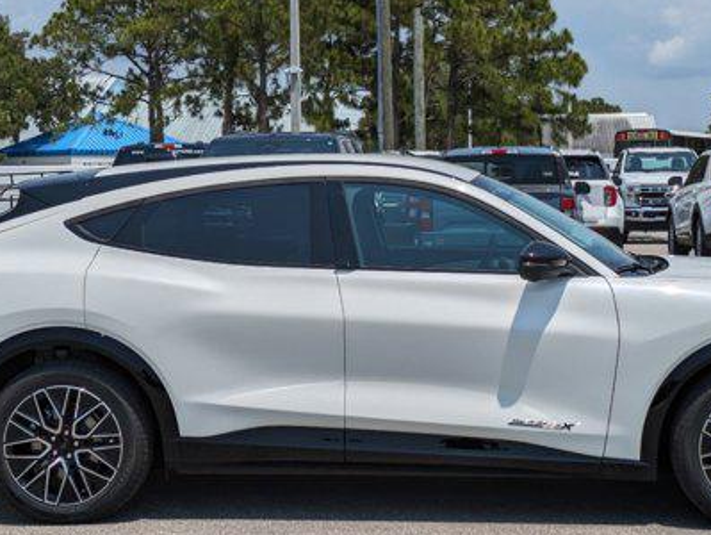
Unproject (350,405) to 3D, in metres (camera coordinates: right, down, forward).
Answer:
(-0.02, 0.59, 5.93)

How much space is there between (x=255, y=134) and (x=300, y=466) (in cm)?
1120

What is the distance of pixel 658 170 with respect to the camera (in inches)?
1142

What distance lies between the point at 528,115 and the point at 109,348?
1992 inches

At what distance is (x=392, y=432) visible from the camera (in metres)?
5.91

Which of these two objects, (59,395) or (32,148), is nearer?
(59,395)

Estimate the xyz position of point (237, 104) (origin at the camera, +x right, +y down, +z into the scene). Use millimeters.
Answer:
(-4565, -6338, 53576)

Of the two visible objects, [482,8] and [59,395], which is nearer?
[59,395]

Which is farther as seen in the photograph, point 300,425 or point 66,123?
point 66,123

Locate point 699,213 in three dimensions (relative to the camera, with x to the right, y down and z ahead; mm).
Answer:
(4728, -746, 18726)

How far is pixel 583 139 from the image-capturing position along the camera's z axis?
6648cm

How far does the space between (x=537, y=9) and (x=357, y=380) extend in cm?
5297

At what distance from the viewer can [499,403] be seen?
19.2ft

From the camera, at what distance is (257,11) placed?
49.2m

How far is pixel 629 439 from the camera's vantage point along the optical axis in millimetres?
5821

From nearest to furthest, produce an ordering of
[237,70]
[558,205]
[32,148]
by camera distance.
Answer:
[558,205] → [237,70] → [32,148]

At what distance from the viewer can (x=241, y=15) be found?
49.0 meters

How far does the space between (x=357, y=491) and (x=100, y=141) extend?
57048mm

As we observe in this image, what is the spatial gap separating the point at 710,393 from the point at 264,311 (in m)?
1.94

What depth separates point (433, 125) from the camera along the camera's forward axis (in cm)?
5763

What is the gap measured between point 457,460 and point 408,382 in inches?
15.4

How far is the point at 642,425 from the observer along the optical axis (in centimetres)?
582

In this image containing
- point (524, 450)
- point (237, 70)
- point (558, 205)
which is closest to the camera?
point (524, 450)
